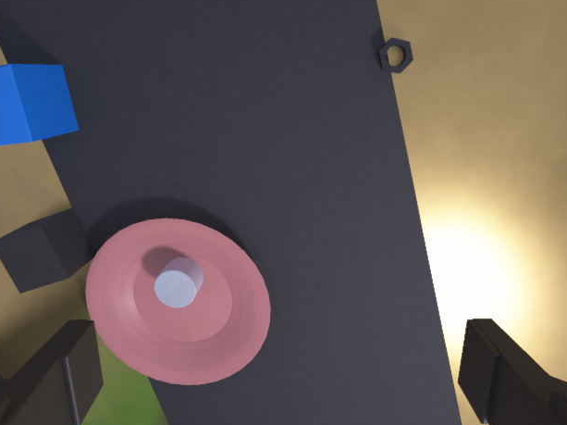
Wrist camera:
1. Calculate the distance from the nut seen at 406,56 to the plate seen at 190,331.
26.0 cm
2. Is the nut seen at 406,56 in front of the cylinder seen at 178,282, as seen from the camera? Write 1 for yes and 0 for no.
1
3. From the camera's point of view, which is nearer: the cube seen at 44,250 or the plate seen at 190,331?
the cube
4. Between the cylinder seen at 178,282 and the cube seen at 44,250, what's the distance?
9.3 cm
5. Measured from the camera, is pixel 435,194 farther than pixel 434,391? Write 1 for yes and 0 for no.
0
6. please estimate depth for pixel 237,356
34.5 cm
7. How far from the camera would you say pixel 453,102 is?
28.8 cm
